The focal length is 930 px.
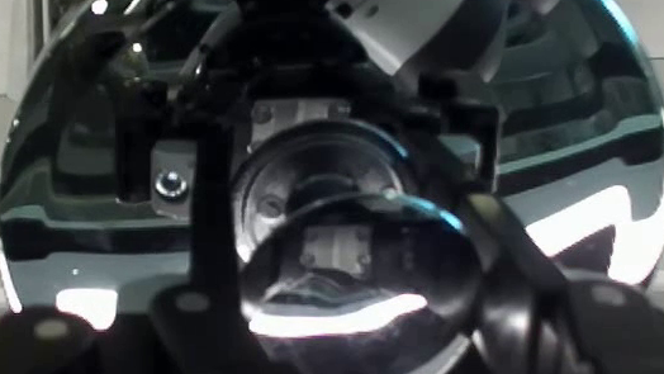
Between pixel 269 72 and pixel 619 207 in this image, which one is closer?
pixel 269 72

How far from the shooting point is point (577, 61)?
0.188 metres

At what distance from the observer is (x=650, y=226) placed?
20.0cm

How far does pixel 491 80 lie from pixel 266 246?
0.192 ft

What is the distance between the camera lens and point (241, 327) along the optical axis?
0.118 m

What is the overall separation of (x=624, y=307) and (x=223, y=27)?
8.5cm

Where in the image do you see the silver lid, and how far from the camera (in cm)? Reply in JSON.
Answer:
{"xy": [328, 8], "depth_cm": 17.4}

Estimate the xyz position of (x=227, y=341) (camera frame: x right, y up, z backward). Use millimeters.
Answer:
(-13, -19, -114)

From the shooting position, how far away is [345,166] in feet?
0.560

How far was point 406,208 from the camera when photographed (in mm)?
162

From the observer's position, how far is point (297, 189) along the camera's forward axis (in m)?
0.170

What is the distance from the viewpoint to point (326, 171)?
170 mm

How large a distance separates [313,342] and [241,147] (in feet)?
0.132

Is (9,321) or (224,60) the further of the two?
(224,60)

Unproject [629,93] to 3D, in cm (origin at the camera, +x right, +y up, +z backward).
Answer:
(5.6, 1.8, -19.1)

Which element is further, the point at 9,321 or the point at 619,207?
the point at 619,207

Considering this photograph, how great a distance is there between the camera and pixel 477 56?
0.185 meters

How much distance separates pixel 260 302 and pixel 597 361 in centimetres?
7.0
